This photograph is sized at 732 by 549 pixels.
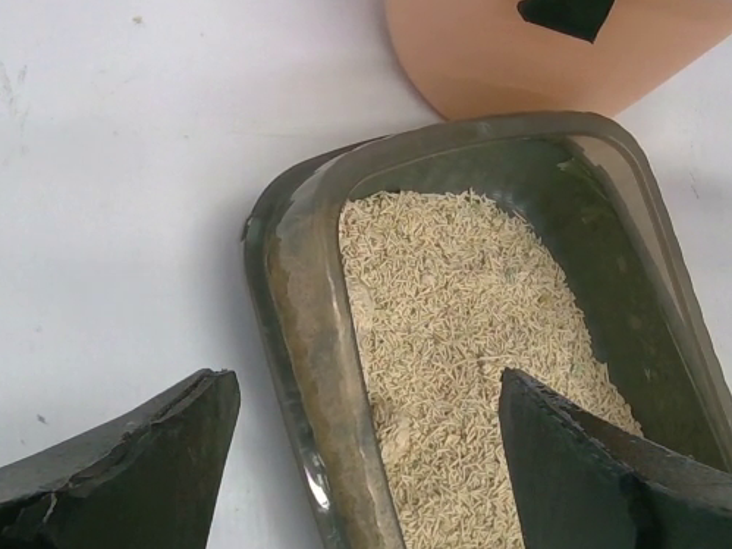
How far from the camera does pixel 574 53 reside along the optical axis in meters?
0.329

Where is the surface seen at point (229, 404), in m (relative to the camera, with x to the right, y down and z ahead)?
(-0.036, 0.034, 0.150)

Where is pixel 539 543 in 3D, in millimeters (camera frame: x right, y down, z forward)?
(34, 54, 111)

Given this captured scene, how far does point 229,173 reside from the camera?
0.369m

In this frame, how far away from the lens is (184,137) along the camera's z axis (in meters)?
0.366

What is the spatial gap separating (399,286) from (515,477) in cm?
24.1

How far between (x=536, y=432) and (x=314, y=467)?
17.0 cm

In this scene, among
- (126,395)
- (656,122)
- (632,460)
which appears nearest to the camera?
(632,460)

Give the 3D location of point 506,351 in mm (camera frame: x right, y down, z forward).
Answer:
(93, 51, 380)

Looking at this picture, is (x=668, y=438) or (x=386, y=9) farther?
(x=386, y=9)

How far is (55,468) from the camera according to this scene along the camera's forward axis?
8.0 cm

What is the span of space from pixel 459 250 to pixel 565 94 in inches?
4.62

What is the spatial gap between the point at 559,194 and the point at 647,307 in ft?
0.311

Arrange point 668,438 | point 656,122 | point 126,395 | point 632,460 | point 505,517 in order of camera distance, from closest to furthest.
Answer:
point 632,460 < point 126,395 < point 505,517 < point 668,438 < point 656,122

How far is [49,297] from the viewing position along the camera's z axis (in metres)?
0.310

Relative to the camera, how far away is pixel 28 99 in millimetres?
341

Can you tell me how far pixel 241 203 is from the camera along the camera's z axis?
365 mm

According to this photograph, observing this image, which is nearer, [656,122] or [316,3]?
[316,3]

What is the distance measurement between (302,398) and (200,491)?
15.2 centimetres

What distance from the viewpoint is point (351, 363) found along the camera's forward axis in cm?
25.6

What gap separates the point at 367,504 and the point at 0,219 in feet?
0.820

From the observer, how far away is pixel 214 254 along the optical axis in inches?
13.72
